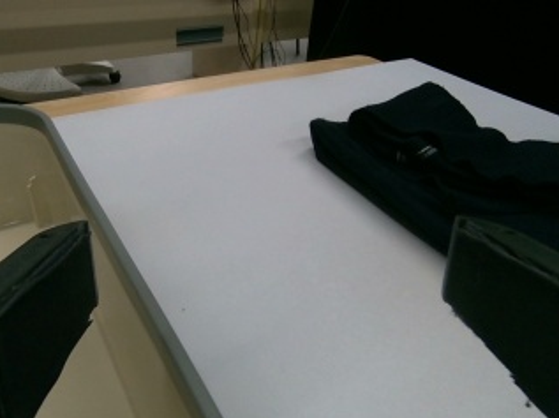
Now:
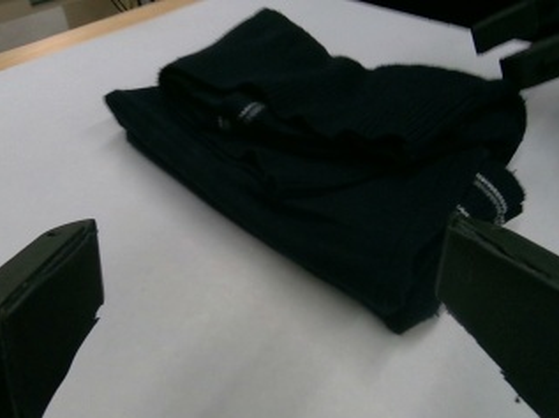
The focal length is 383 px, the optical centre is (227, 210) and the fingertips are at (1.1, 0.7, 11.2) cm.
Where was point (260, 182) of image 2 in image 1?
[438, 198]
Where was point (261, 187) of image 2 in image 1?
[440, 202]
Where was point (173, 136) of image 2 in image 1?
[364, 157]
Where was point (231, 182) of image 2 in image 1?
[413, 195]
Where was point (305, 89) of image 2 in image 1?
[468, 144]
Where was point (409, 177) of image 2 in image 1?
[558, 216]
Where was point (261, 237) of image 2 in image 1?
[432, 237]
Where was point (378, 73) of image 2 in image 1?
[523, 145]
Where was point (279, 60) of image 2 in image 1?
[443, 121]
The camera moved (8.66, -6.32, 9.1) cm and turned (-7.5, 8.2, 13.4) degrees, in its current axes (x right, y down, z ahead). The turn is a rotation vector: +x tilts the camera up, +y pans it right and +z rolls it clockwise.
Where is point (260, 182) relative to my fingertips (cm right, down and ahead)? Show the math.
In image 1: (438, 198)
Lens distortion: small
With the camera's turn undone = (438, 198) rotated by (7.5, -8.2, -13.4) degrees = (361, 109)
Disparity in x = 361 − 260 = 101 px
Pixels from centre = 361 − 227 = 134 px
Depth = (focal length × move right − pixels from centre × move ahead) / disparity = (383 × 8.66 − 134 × 9.1) / 101 = (3316.78 − 1219.4) / 101 = 2097.38 / 101 = 20.8 cm
Right of the camera = (x − centre x) × depth / focal length = (260 − 227) × 20.8 / 383 = 1.8 cm
Down from the camera = (y − centre y) × depth / focal length = (182 − 210) × 20.8 / 383 = -1.5 cm
Offset = (right, down, depth) − fingertips = (1.8, -1.5, 20.8) − (1.1, 0.7, 11.2) = (0.7, -2.2, 9.6) cm
Between the fingers? no
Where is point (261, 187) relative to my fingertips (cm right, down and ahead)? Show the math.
In image 1: (440, 202)
Lens distortion: small
With the camera's turn undone = (440, 202) rotated by (7.5, -8.2, -13.4) degrees = (364, 113)
Disparity in x = 364 − 261 = 103 px
Pixels from centre = 364 − 227 = 137 px
Depth = (focal length × move right − pixels from centre × move ahead) / disparity = (383 × 8.66 − 137 × 9.1) / 103 = (3316.78 − 1246.7) / 103 = 2070.08 / 103 = 20.1 cm
Right of the camera = (x − centre x) × depth / focal length = (261 − 227) × 20.1 / 383 = 1.8 cm
Down from the camera = (y − centre y) × depth / focal length = (187 − 210) × 20.1 / 383 = -1.2 cm
Offset = (right, down, depth) − fingertips = (1.8, -1.2, 20.1) − (1.1, 0.7, 11.2) = (0.7, -1.9, 8.9) cm
Between the fingers? no
